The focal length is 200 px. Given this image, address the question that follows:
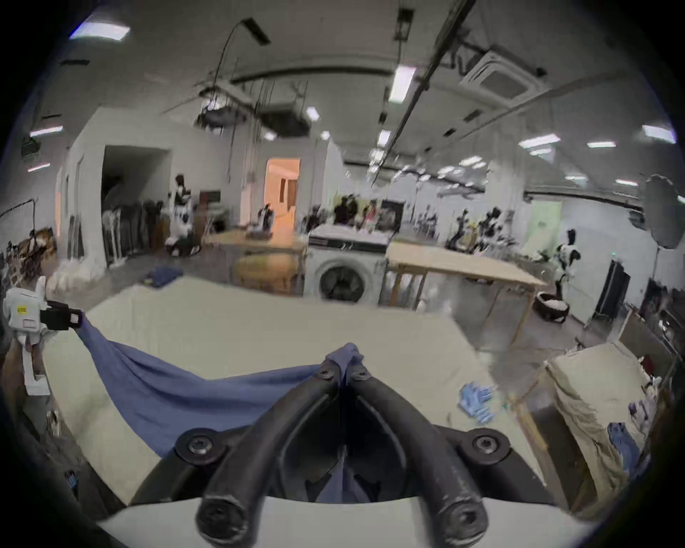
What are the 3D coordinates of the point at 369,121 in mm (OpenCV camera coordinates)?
(1018, -5870, 6321)

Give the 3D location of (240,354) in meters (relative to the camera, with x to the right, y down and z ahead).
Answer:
(-0.359, 0.285, 0.624)

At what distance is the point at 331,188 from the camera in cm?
678.6

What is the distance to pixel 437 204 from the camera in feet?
21.79

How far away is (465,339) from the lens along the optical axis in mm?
851

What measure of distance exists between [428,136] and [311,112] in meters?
4.64

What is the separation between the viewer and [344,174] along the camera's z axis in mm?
7287

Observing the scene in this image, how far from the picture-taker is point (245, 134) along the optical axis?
183.72 inches

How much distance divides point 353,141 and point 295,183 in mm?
3156

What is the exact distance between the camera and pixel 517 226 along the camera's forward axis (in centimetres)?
442.9

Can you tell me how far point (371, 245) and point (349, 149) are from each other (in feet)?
23.76

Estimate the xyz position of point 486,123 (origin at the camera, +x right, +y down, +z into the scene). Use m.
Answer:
(4.088, -4.274, 3.736)

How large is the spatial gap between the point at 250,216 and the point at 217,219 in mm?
1333

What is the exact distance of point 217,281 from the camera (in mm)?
2351

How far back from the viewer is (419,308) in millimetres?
2356

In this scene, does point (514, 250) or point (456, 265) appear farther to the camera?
point (514, 250)

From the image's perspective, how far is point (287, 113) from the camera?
391.0 centimetres

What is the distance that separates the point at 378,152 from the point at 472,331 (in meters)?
7.27

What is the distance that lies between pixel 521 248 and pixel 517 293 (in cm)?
124.2

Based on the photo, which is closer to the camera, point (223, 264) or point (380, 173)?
point (223, 264)

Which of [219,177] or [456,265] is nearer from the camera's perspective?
[456,265]

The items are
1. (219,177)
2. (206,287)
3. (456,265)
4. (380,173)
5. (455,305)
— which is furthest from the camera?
(380,173)

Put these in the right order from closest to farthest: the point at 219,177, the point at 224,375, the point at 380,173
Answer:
the point at 224,375 < the point at 219,177 < the point at 380,173
